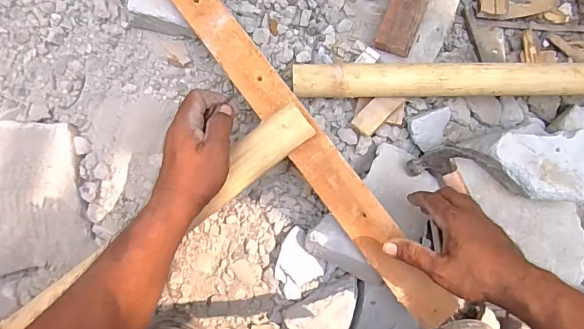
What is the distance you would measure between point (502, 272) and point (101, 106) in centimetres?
61.9

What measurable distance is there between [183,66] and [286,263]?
1.151 ft

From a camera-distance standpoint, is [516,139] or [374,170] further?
[374,170]

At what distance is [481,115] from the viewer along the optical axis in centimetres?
69.3

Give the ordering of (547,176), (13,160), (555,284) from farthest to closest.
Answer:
1. (13,160)
2. (547,176)
3. (555,284)

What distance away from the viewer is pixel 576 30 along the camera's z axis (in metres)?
0.711

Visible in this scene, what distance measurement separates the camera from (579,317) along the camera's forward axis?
0.336 meters

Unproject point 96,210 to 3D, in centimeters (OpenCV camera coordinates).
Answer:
(-29.2, 6.6, 68.0)

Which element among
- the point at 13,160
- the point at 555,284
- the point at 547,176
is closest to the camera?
the point at 555,284

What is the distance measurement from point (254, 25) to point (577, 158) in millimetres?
532

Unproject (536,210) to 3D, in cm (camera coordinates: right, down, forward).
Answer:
(37.7, 7.0, 60.3)

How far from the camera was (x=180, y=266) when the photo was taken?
2.171ft

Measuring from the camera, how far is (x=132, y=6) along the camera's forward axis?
64.5cm

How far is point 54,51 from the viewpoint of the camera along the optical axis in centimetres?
70.9

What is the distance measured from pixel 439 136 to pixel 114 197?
53.0 centimetres

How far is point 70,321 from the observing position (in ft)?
1.142

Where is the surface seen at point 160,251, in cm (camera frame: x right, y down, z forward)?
(-11.9, 7.9, 41.0)

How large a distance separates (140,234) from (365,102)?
0.394m

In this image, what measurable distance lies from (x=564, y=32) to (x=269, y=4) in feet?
1.827

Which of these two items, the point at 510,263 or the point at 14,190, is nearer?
the point at 510,263

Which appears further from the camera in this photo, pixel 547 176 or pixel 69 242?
pixel 69 242

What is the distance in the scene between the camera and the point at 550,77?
0.577 m

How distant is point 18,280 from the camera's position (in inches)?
27.79
